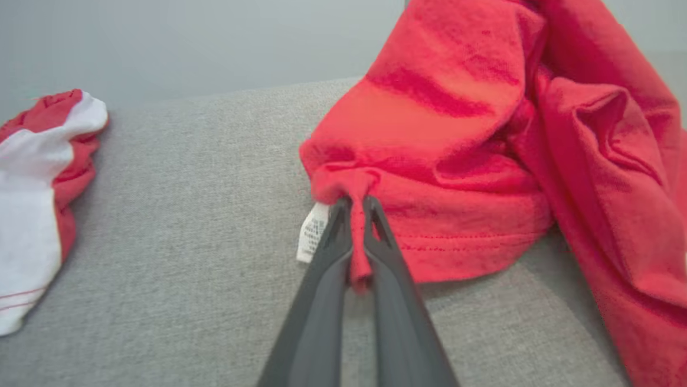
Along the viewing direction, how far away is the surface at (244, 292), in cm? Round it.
14 centimeters
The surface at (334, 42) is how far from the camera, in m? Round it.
0.57 meters
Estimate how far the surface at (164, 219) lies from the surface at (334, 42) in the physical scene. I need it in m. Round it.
0.51 meters
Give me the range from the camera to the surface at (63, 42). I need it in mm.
459 millimeters
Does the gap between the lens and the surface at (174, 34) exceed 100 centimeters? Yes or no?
no
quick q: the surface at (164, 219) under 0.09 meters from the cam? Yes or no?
no
